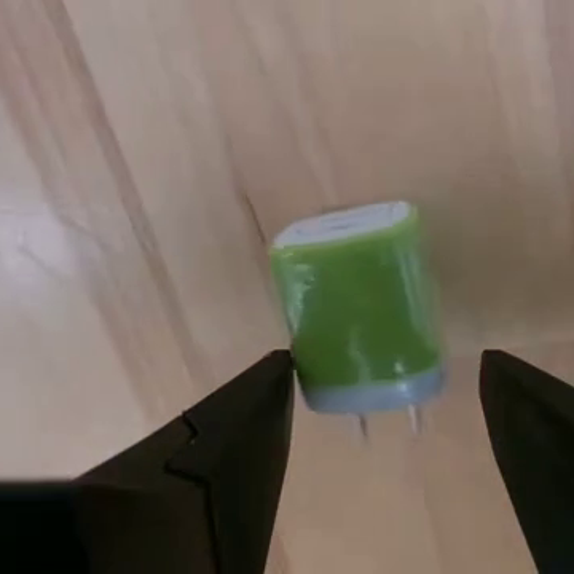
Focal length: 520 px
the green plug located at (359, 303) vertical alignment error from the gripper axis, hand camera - 19 mm up
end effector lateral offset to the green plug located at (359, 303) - 8 mm to the left
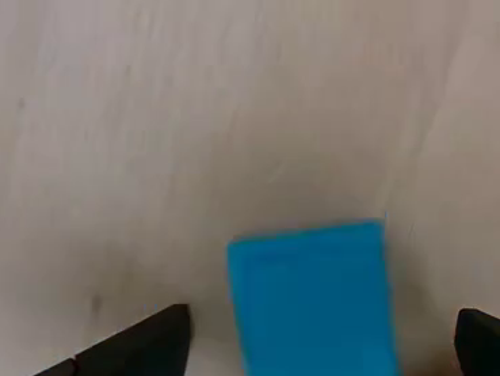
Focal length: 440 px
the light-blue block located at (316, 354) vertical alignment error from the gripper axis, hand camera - 1 mm down
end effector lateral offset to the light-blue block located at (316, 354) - 2 mm to the left
